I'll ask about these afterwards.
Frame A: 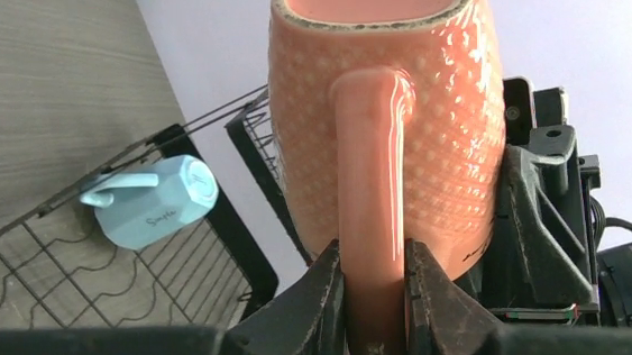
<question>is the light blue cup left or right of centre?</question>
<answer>Left.</answer>
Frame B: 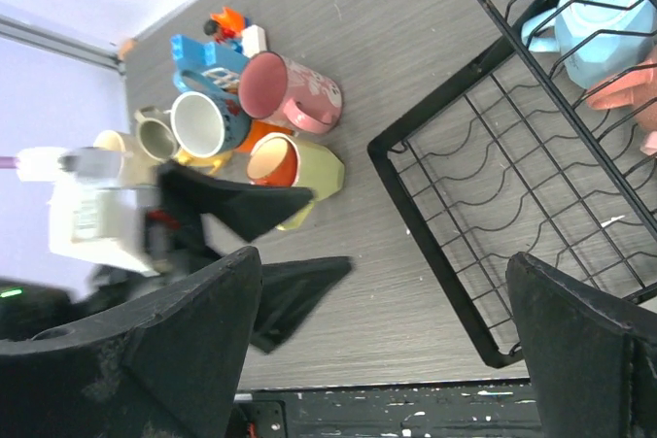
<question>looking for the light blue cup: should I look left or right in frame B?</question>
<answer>Right.</answer>
